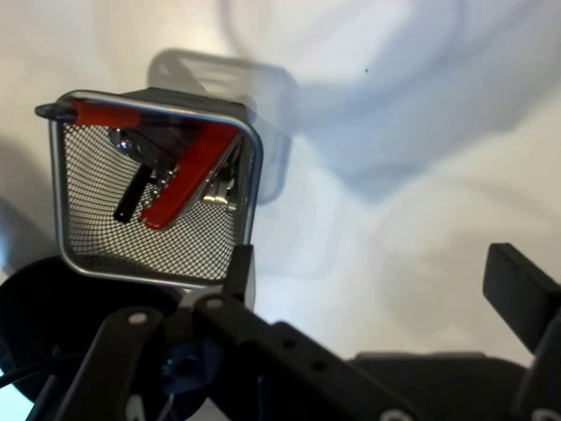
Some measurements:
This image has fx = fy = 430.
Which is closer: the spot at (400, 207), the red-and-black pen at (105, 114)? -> red-and-black pen at (105, 114)
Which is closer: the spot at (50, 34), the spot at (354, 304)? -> spot at (50, 34)
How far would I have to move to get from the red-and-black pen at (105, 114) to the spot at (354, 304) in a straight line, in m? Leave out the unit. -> 0.263
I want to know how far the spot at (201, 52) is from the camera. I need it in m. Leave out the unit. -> 0.287
